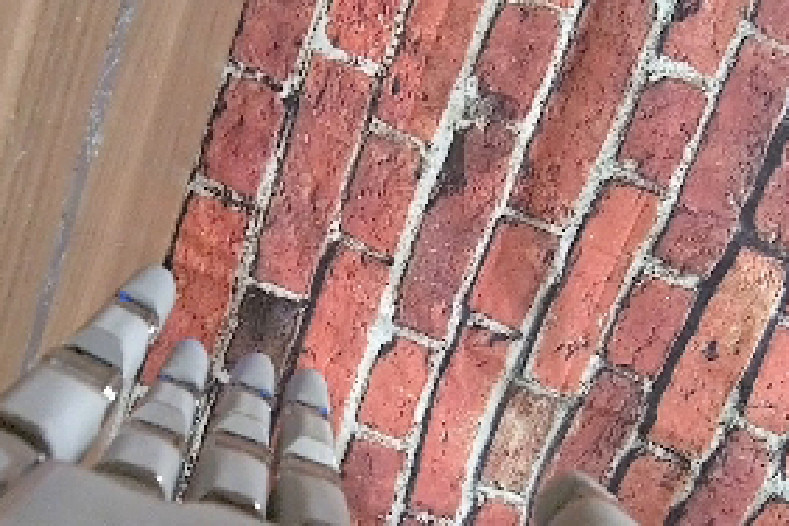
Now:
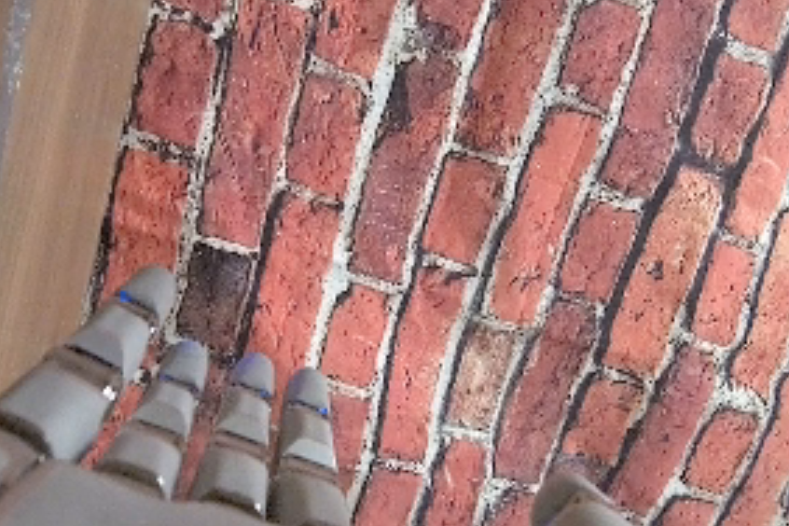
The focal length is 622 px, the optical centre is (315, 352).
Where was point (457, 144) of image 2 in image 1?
[510, 210]
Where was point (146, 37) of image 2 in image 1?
[220, 93]
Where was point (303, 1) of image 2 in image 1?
[369, 67]
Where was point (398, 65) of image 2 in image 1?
[457, 131]
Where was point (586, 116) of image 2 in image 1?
[643, 191]
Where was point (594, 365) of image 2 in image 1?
[638, 440]
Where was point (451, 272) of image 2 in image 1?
[496, 334]
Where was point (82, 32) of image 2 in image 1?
[158, 97]
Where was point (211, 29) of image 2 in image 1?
[280, 88]
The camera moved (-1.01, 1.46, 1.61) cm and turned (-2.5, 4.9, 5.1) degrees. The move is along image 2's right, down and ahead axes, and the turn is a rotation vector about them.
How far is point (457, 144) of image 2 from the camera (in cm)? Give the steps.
Same point in image 1: (510, 210)
Lens distortion: small, but non-square pixels can throw off triangulation
Depth ≈ 55.6 cm
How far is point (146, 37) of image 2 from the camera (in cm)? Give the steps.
Same point in image 1: (220, 93)
Lens distortion: small, but non-square pixels can throw off triangulation
Depth ≈ 49.3 cm
